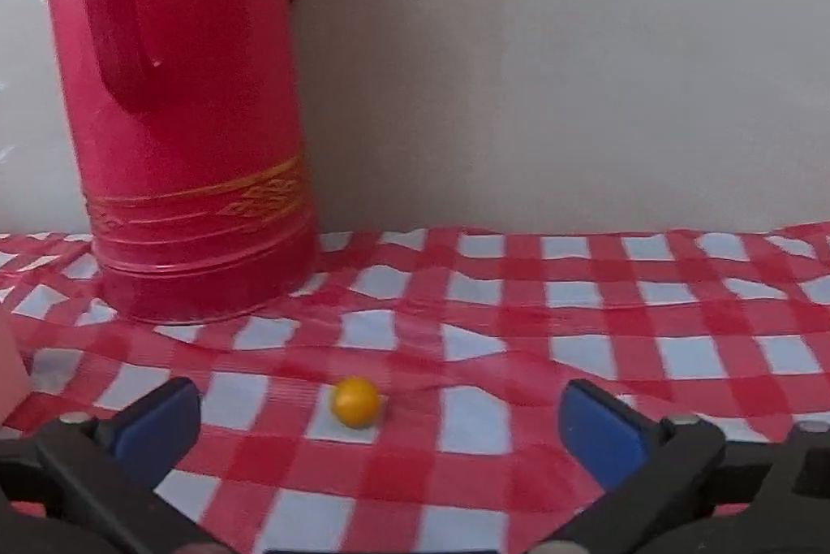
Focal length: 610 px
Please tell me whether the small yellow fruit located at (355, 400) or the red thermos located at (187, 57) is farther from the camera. the red thermos
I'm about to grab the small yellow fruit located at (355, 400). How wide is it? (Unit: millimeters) about 23 millimeters
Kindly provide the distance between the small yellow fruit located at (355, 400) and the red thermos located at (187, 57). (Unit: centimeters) about 18.3 centimeters
